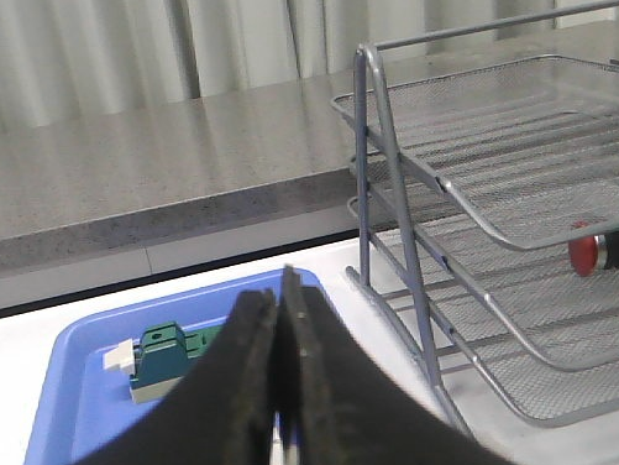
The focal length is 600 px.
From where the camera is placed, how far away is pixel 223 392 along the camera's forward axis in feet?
0.26

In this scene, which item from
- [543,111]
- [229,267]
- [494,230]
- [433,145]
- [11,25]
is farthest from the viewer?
[11,25]

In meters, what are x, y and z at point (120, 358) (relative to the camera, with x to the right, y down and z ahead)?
(-0.162, 0.107, 0.523)

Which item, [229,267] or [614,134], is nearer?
[614,134]

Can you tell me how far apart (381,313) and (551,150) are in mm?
220

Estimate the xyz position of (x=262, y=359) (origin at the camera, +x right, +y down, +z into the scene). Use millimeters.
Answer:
(-7, 19, 91)

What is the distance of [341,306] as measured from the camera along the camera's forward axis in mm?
630

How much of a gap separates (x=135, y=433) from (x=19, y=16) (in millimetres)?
1277

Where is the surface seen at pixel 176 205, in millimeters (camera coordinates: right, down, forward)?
(-155, -31, 698)

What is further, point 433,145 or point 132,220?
point 132,220

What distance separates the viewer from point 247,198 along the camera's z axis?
28.21 inches

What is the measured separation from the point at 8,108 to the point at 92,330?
828 millimetres

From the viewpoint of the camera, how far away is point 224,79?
1.30 metres

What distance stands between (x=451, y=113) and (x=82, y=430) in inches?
18.57

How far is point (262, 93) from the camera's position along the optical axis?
1.24 metres

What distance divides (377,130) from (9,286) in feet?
1.54

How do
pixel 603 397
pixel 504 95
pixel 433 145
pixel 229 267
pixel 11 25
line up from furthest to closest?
pixel 11 25 → pixel 229 267 → pixel 504 95 → pixel 433 145 → pixel 603 397

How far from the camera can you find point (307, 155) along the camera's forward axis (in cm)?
80.4

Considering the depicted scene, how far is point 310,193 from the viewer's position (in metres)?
0.73

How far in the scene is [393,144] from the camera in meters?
0.44

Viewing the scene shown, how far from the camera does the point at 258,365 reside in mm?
88

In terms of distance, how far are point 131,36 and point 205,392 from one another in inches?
50.34

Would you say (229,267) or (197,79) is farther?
(197,79)
